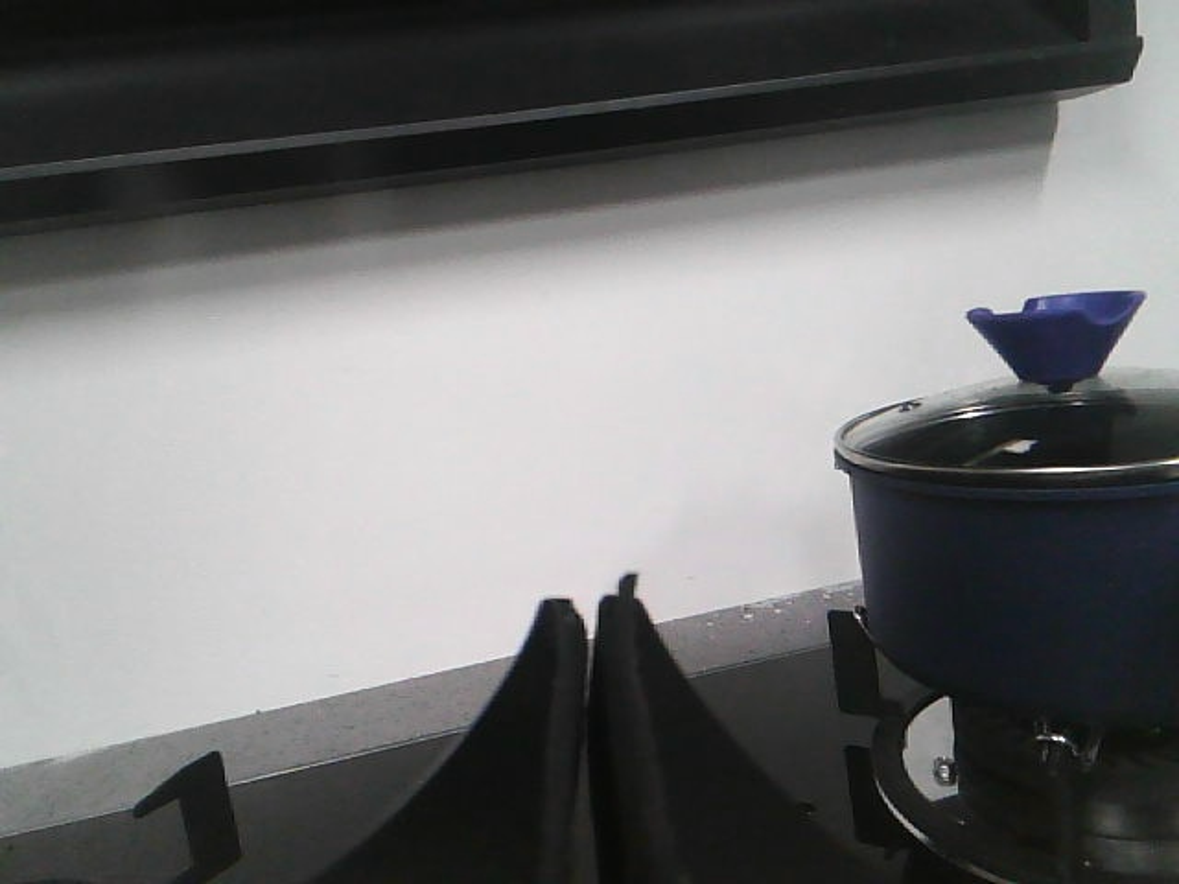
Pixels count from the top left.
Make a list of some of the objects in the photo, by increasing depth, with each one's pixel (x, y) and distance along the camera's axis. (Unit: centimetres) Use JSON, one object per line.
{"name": "black gas stove", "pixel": [726, 807], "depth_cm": 6.5}
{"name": "dark blue cooking pot", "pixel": [1019, 542], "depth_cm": 29.3}
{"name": "black range hood", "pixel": [109, 107], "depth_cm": 48.3}

